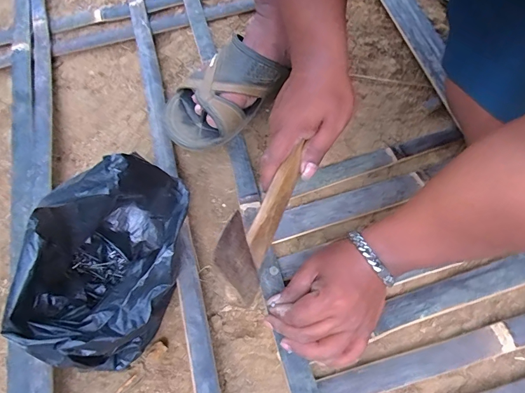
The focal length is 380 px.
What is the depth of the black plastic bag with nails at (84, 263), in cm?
37.1
